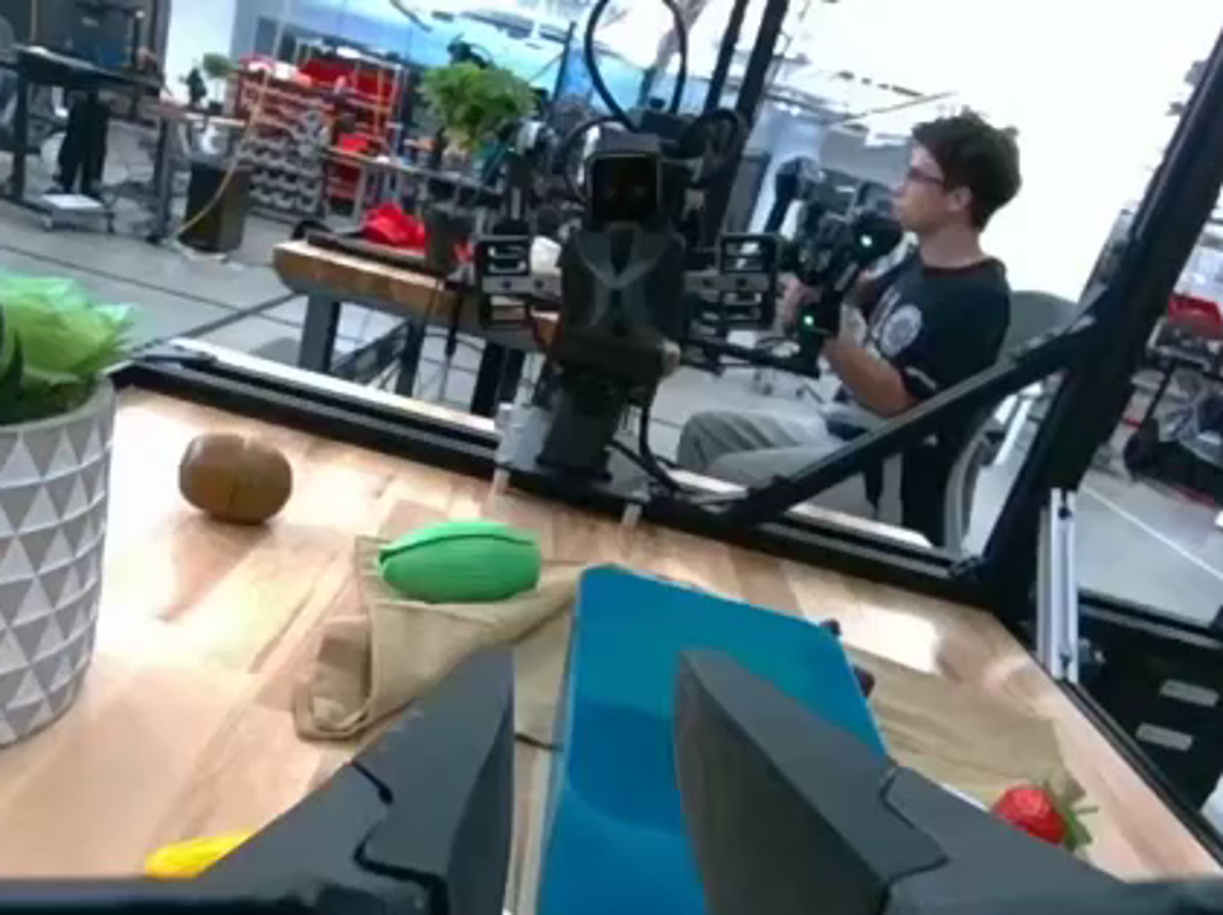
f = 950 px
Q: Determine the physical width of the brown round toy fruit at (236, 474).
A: 6 centimetres
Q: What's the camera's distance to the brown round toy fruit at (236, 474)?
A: 56 centimetres
